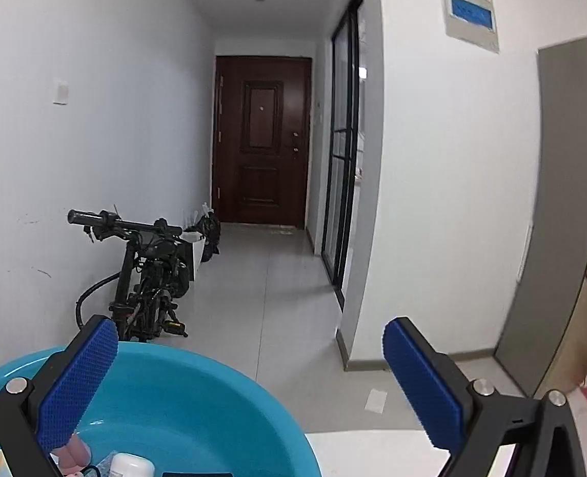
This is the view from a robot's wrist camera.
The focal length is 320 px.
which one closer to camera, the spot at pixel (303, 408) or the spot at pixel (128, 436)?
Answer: the spot at pixel (128, 436)
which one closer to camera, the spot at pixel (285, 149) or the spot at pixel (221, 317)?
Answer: the spot at pixel (221, 317)
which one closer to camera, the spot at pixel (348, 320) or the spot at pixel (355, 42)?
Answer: the spot at pixel (348, 320)
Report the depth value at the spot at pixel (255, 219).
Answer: 13.2 ft
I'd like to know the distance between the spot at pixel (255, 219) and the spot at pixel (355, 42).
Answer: 8.4 ft
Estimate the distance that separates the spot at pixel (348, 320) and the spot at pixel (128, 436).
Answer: 4.7 ft
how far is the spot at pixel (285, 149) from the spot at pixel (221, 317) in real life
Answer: 8.1 ft
